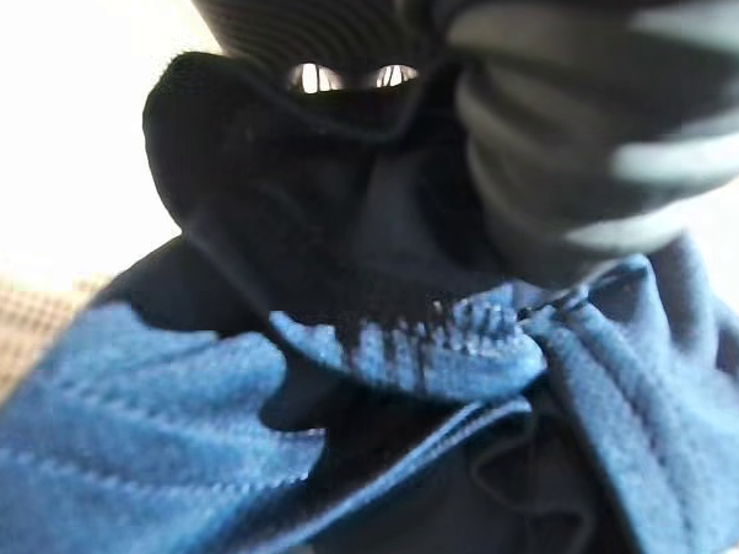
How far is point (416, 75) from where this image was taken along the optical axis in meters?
0.076

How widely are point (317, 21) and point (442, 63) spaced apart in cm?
2.5

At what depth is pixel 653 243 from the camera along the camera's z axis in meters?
0.068

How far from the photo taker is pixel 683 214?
62 millimetres

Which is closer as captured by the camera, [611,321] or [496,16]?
[496,16]

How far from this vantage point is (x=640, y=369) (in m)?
0.066

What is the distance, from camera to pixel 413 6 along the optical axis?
0.177 feet

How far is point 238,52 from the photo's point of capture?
0.257 feet

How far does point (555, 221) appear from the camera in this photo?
2.59 inches

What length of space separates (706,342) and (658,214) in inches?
1.21

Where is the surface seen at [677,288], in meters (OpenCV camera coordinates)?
(0.062, 0.002, 0.076)

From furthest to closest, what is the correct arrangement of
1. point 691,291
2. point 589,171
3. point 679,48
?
1. point 691,291
2. point 589,171
3. point 679,48

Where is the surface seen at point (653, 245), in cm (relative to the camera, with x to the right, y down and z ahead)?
(5.1, -0.6, 6.8)

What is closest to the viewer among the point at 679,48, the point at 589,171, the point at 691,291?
the point at 679,48

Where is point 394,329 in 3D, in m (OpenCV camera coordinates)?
(0.004, 0.009, 0.064)

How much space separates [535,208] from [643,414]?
0.039m

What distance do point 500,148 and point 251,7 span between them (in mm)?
49

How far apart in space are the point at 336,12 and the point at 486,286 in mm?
56

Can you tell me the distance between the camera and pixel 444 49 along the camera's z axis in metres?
0.061

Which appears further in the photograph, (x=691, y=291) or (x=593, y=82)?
(x=691, y=291)

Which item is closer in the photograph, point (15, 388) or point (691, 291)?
point (15, 388)

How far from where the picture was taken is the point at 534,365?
0.212 feet
